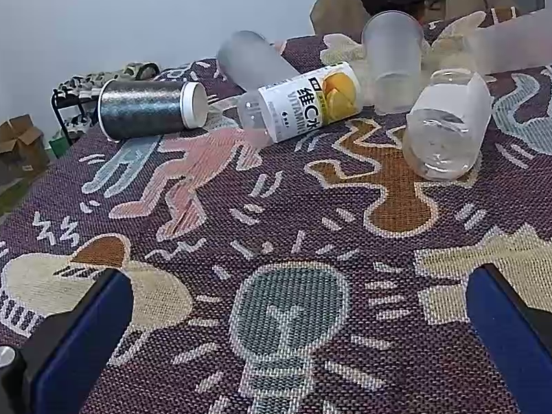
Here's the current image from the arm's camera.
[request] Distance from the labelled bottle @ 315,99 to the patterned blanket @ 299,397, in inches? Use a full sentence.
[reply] Taking depth into account, the patterned blanket @ 299,397 and the labelled bottle @ 315,99 are 11.9 inches apart.
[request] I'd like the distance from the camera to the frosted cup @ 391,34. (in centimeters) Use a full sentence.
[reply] The distance from the camera to the frosted cup @ 391,34 is 51.8 centimeters.
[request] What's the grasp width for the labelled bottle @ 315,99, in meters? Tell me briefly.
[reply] The labelled bottle @ 315,99 is roughly 0.059 meters across.
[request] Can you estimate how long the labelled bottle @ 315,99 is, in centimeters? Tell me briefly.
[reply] At its longest, the labelled bottle @ 315,99 measures roughly 13.3 centimeters.
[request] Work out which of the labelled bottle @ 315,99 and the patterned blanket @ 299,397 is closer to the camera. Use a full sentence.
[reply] In the comparison between the labelled bottle @ 315,99 and the patterned blanket @ 299,397, the closer to the camera is the patterned blanket.
